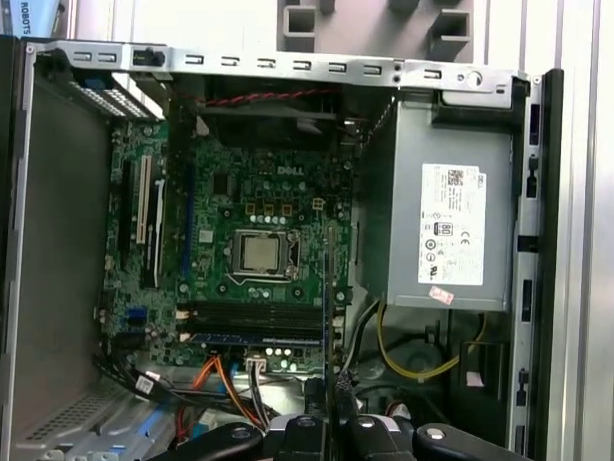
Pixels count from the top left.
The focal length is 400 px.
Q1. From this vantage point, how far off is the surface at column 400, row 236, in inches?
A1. 10.2in.

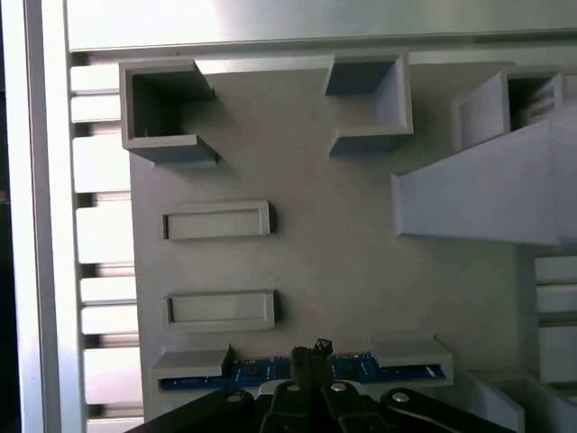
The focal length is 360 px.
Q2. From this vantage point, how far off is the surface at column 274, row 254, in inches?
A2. 7.5in.

